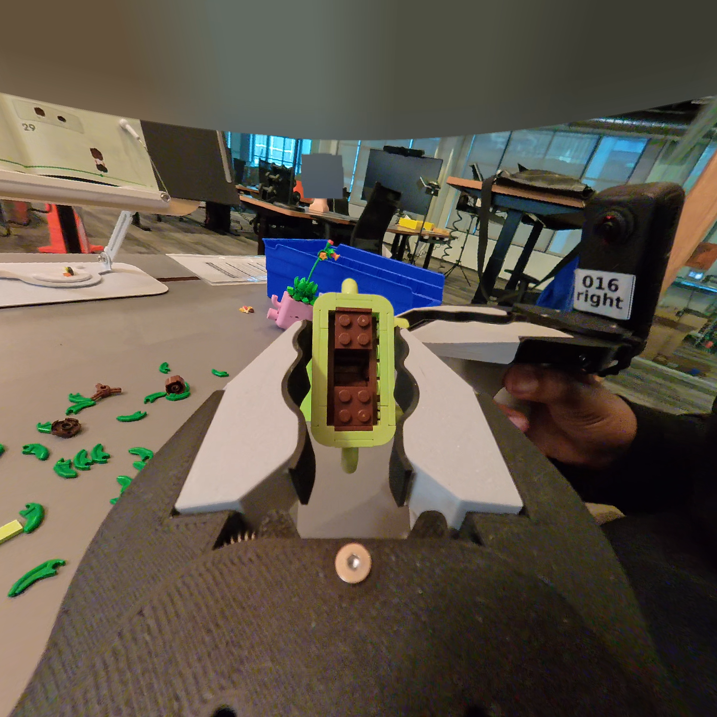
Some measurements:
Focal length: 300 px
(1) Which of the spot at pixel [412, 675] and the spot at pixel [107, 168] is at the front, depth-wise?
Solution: The spot at pixel [412, 675]
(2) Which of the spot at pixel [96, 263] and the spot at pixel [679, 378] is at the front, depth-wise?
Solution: The spot at pixel [96, 263]
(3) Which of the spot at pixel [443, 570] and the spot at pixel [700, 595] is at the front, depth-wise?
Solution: The spot at pixel [443, 570]
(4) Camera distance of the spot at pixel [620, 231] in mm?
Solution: Approximately 183 mm
